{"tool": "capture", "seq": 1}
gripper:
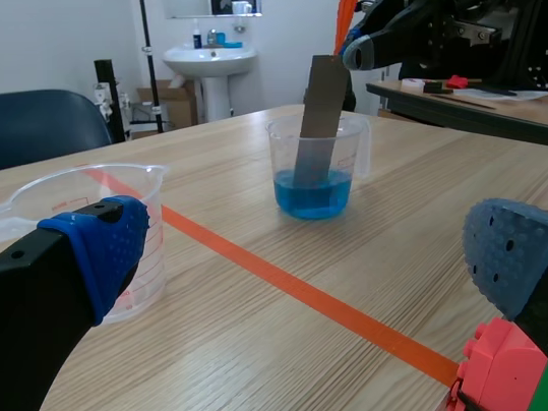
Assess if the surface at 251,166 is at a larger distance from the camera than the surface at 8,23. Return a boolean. False
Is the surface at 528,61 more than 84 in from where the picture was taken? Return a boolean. False
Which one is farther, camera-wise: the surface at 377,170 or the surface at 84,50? The surface at 84,50
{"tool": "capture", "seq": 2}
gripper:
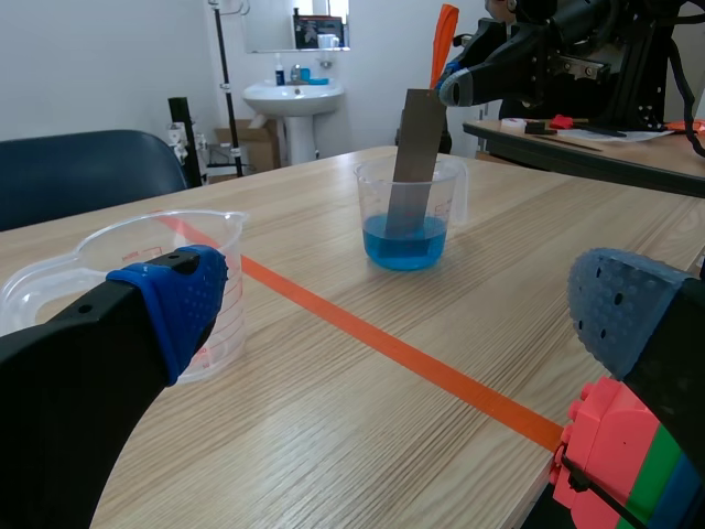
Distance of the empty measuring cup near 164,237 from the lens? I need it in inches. 11.4 in
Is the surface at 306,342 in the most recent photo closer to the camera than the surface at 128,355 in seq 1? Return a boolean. False
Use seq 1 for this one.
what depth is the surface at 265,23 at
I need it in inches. 97.2 in
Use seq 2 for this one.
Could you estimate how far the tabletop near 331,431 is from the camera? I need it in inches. 9.1 in
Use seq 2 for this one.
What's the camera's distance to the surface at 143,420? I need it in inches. 9.4 in
